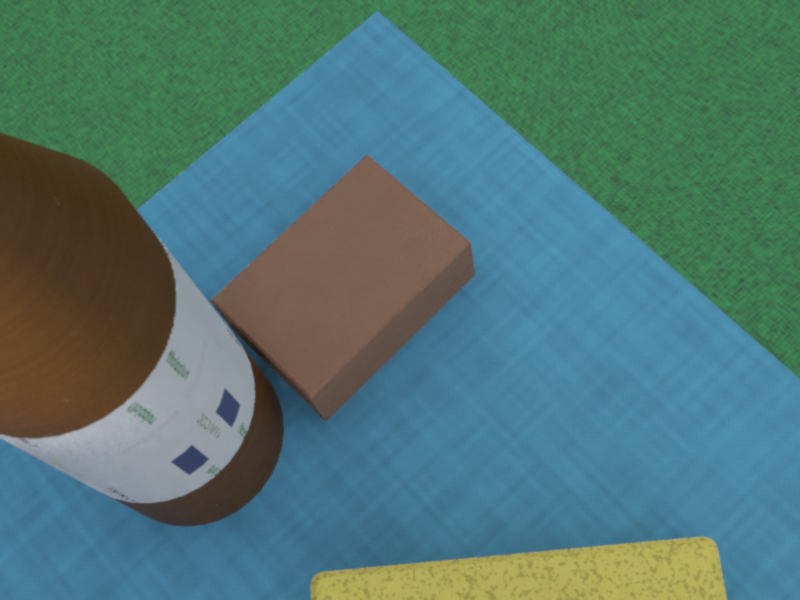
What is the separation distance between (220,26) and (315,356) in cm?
102.4

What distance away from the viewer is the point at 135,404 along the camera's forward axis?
0.25 metres

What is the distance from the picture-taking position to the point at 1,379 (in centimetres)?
21.6

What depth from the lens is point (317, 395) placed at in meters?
0.34

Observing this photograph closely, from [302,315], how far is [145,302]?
112 mm

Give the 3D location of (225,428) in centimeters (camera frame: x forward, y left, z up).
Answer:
(30.1, 4.8, -3.5)

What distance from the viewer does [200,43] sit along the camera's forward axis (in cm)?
128.1

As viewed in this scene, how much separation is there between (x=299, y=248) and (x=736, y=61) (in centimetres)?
95.9

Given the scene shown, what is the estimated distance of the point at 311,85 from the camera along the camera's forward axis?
15.96 inches

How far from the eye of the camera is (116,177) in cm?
122.9

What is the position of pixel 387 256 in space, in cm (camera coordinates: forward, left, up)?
(34.6, 0.4, 1.4)

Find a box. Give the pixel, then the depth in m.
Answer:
(346, 286), 0.344 m

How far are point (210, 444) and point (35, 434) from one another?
63mm

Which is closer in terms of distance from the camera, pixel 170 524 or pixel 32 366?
pixel 32 366

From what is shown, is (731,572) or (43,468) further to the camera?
(43,468)

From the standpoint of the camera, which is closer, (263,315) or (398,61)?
(263,315)

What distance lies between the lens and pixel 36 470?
14.33 inches

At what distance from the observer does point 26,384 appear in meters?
0.22
